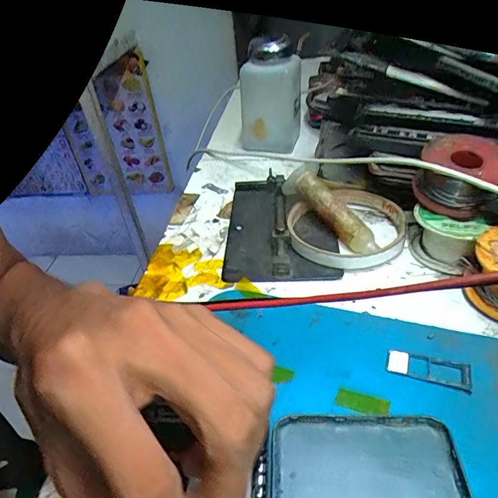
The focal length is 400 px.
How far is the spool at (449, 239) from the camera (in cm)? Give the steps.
Edge pixels: (412, 210), (488, 227)
Physical span ≈ 5.0 cm
Span in pixels = √((488 − 412)² + (227 − 210)²) = 78 px
Depth = focal length × physical span / span in pixels = 400 × 5.0 / 78 = 25.6 cm
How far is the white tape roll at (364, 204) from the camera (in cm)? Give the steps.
Edge pixels: (287, 228), (406, 228)
Physical span ≈ 8.6 cm
Span in pixels = 406 − 287 = 119 px
Depth = focal length × physical span / span in pixels = 400 × 8.6 / 119 = 28.9 cm
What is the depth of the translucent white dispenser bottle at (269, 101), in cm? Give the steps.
Edge pixels: (269, 35), (269, 152)
Physical span ≈ 11.9 cm
Span in pixels = 152 − 35 = 117 px
Depth = focal length × physical span / span in pixels = 400 × 11.9 / 117 = 40.7 cm
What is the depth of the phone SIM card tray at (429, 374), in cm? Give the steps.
Edge pixels: (386, 357), (471, 379)
Physical span ≈ 4.3 cm
Span in pixels = √((471 − 386)² + (379 − 357)²) = 88 px
Depth = focal length × physical span / span in pixels = 400 × 4.3 / 88 = 19.5 cm
